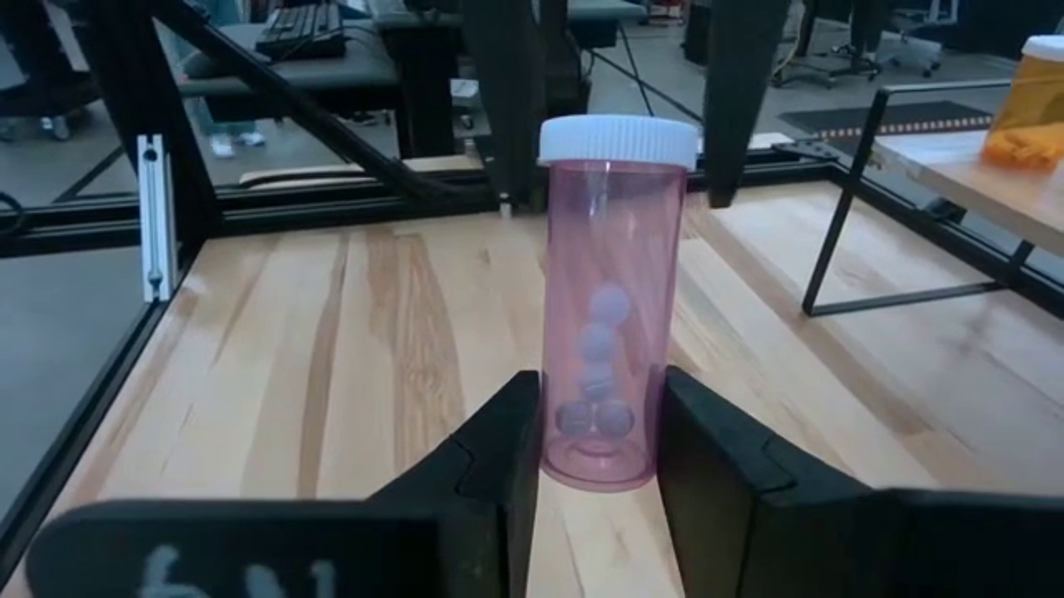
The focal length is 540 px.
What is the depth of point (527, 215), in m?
0.589
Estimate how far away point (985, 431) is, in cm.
34.3
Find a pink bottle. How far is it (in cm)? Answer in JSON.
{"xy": [619, 158], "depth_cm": 8.4}
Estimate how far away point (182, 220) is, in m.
0.509
